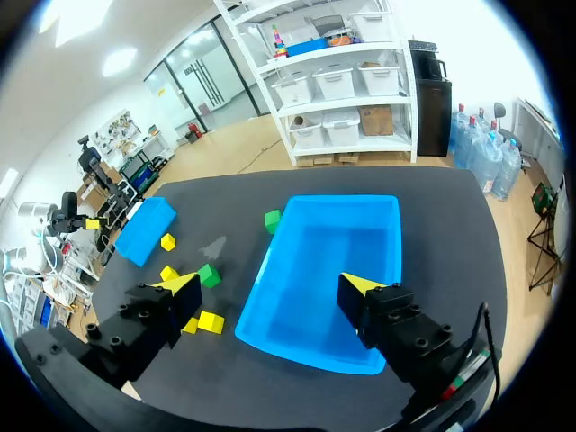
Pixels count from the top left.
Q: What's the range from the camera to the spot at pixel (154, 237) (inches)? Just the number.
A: 19.3
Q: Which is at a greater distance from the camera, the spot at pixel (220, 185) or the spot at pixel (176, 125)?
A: spot at pixel (176, 125)
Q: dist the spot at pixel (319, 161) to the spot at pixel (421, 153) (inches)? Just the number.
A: 36.7
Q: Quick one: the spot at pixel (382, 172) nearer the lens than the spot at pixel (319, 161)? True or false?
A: true
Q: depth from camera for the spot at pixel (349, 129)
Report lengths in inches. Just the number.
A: 50.6
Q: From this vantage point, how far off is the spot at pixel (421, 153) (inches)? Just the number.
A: 46.7
